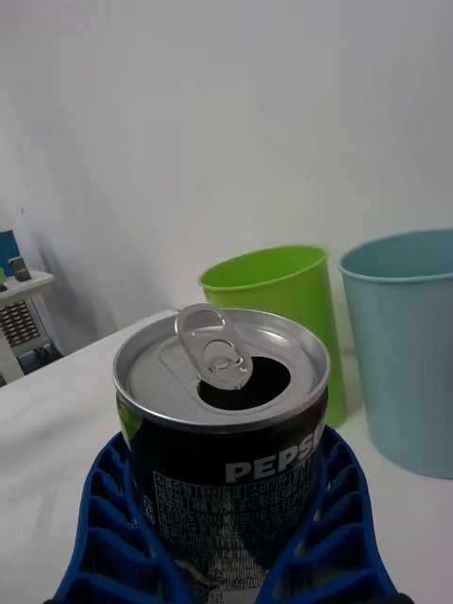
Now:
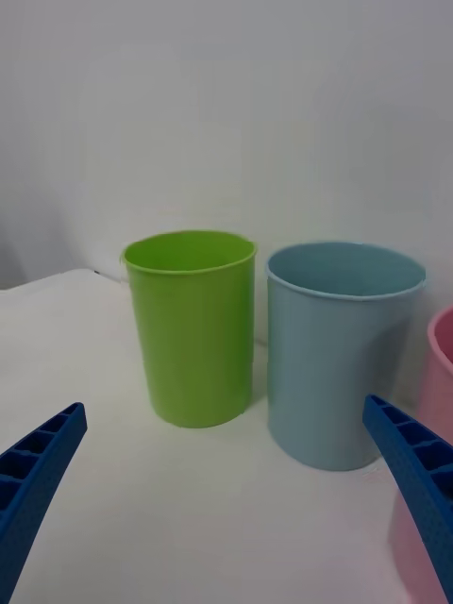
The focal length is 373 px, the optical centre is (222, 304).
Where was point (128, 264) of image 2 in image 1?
[205, 287]
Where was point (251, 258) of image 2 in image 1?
[322, 262]
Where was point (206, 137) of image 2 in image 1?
[262, 161]
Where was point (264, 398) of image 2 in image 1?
[361, 408]
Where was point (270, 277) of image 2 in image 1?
[343, 274]
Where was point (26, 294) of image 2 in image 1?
[120, 338]
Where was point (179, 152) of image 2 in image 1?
[239, 181]
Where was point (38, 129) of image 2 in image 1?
[114, 192]
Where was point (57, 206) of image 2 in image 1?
[137, 255]
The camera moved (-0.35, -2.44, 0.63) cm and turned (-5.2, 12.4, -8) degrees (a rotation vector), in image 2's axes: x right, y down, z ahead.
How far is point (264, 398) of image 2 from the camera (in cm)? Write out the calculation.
Match in image 1: (361, 408)
Lens distortion: small
Without the rotation = (361, 408) rotated by (5.2, -12.4, 8) degrees = (261, 380)
Shift in y = 380 - 398 = -18 px
Pixels from centre = 380 - 304 = 76 px
Depth = (focal length * move down - pixels from centre * move ahead) / shift = (373 * (-2.44) - 76 * 0.63) / (-18) = (-910.12 - 47.88) / (-18) = -958 / (-18) = 53.2 cm
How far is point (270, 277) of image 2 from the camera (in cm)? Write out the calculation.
Match in image 1: (343, 274)
Lens distortion: small
Without the rotation = (343, 274) rotated by (5.2, -12.4, 8) degrees = (264, 253)
Shift in y = 253 - 277 = -24 px
Pixels from centre = 253 - 304 = -51 px
Depth = (focal length * move down - pixels from centre * move ahead) / shift = (373 * (-2.44) - (-51) * 0.63) / (-24) = (-910.12 - (-32.13)) / (-24) = -877.99 / (-24) = 36.6 cm
